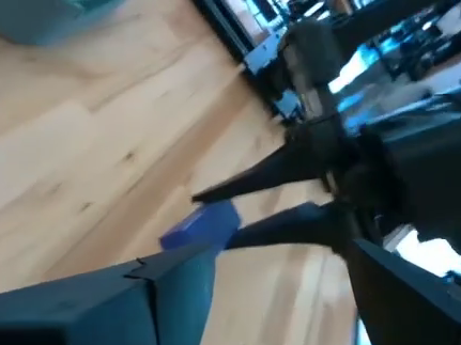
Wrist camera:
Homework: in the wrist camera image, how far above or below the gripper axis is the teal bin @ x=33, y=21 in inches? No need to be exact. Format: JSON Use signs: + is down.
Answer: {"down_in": -4}
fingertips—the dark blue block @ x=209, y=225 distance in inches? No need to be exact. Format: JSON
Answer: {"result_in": 4}
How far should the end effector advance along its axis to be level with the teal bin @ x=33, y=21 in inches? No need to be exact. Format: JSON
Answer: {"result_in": 8}
